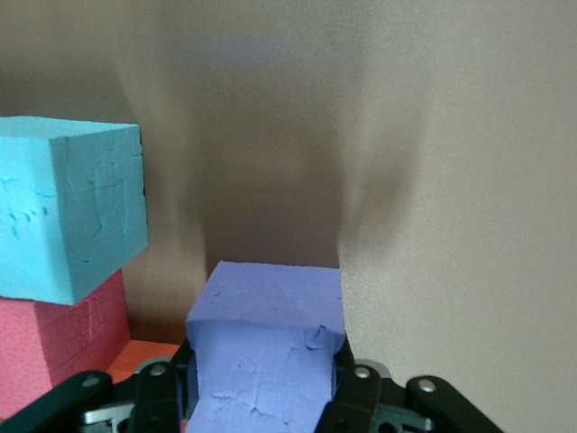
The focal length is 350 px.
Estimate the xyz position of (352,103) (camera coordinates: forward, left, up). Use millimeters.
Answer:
(152, -27, 51)

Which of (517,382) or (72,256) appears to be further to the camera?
(517,382)

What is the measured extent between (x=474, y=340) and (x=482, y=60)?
137mm

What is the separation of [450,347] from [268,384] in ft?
0.358

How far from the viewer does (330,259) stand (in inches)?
6.92

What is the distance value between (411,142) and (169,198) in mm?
118

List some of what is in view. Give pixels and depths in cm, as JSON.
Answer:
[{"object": "matte purple cube", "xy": [268, 352], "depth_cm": 12.9}]

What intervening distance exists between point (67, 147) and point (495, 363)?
0.736 ft

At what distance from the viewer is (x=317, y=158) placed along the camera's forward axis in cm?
16.1

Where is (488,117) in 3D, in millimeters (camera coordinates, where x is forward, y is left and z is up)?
(150, -85, 44)

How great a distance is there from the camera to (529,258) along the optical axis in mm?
168

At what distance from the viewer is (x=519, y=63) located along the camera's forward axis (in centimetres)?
14.2

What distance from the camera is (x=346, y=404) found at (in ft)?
0.303

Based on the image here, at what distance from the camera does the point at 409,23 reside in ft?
0.463

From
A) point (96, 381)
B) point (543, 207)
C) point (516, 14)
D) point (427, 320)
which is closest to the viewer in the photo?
point (96, 381)

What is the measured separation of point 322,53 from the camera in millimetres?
147

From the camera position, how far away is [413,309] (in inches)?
7.14
